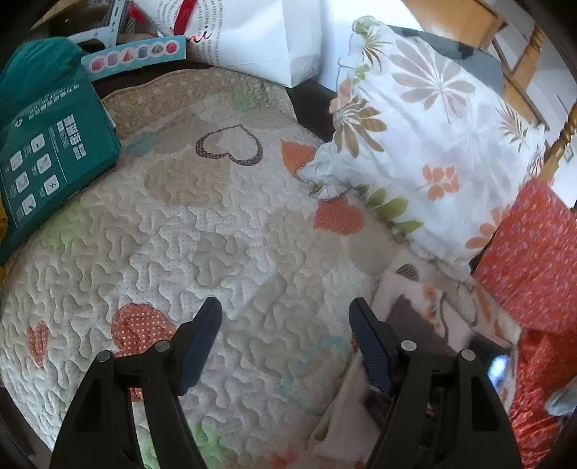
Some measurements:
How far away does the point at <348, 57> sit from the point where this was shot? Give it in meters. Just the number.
0.315
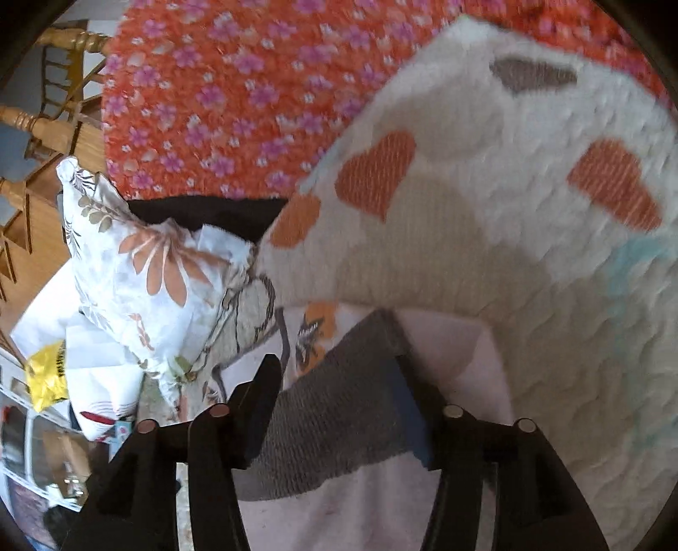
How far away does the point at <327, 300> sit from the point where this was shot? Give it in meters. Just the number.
0.194
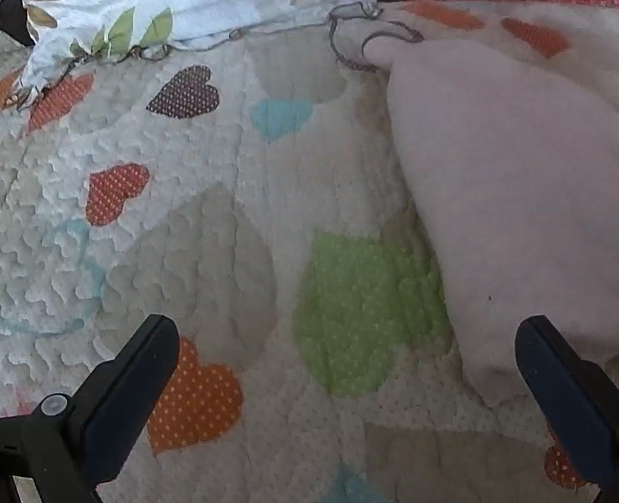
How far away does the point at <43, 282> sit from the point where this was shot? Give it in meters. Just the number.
0.230
